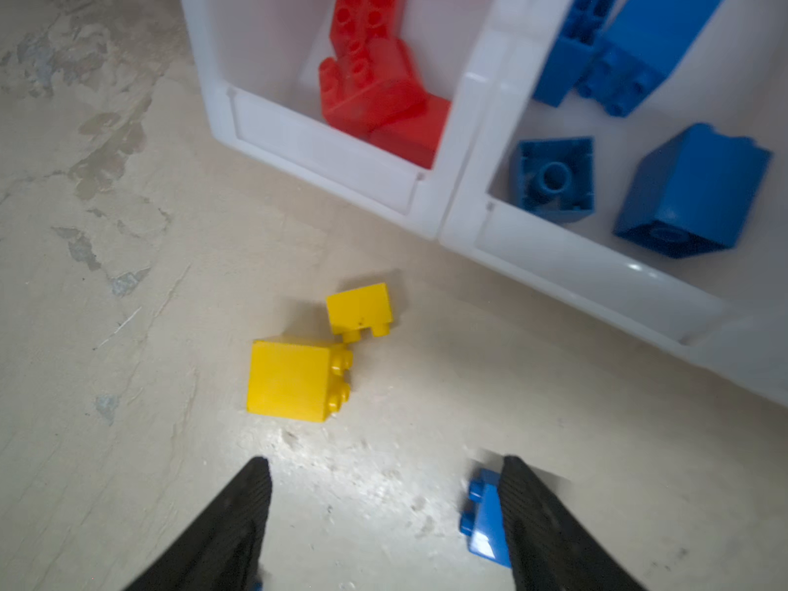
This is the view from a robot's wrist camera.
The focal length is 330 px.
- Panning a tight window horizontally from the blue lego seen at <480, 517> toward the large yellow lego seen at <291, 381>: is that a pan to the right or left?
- Left
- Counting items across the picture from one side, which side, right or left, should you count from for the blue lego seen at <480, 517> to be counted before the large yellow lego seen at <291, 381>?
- Right
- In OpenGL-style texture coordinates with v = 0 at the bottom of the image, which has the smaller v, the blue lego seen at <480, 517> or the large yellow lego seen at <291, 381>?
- The blue lego
